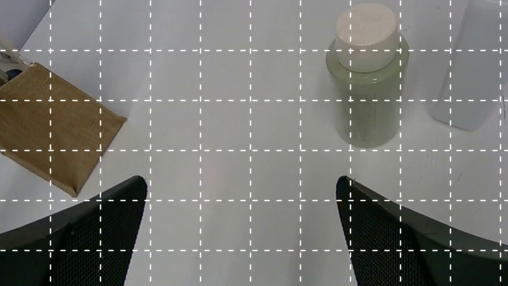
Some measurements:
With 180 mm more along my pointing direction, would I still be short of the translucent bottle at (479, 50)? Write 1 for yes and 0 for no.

0

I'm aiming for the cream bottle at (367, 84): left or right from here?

Right

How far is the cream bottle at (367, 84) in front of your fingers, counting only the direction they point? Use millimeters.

129 mm

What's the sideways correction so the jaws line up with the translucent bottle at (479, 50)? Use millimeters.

180 mm to the right

